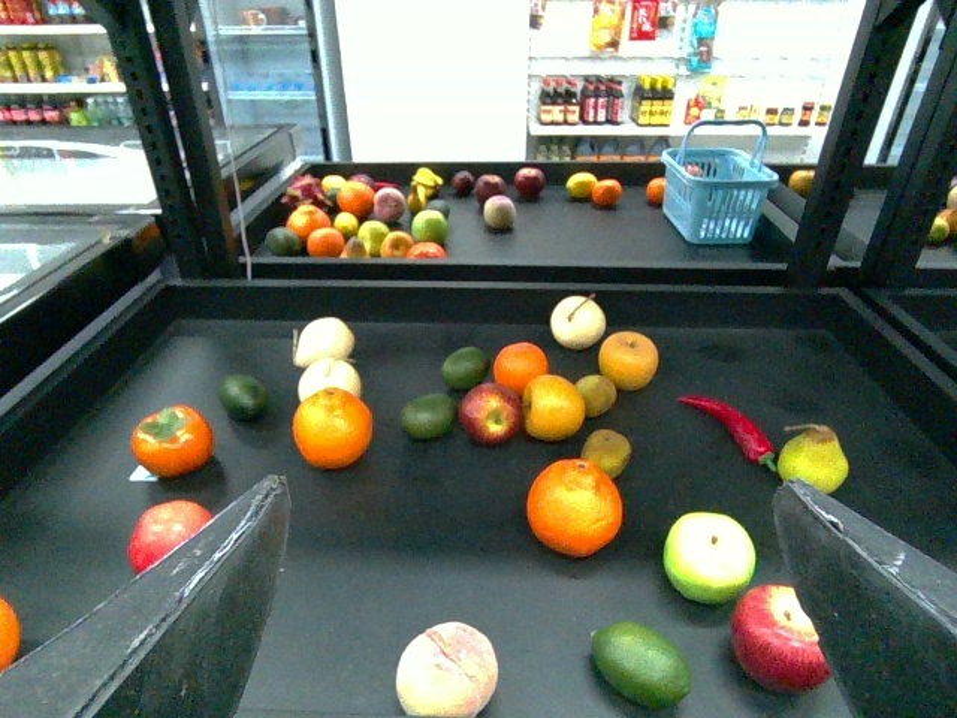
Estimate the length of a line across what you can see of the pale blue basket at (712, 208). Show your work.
Real size ~ 24.2 cm
Edges: (667, 182), (776, 182)
Size in pixels = 776 - 667 = 109 px
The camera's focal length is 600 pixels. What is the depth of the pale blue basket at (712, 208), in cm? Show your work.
Depth = focal length * real size / size in pixels = 600 * 24.2 / 109 = 133.2 cm
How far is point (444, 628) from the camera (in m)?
0.48
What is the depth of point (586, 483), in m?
0.59
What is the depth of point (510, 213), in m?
1.40
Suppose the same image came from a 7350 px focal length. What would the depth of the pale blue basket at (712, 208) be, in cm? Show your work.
Depth = focal length * real size / size in pixels = 7350 * 24.2 / 109 = 1631.8 cm
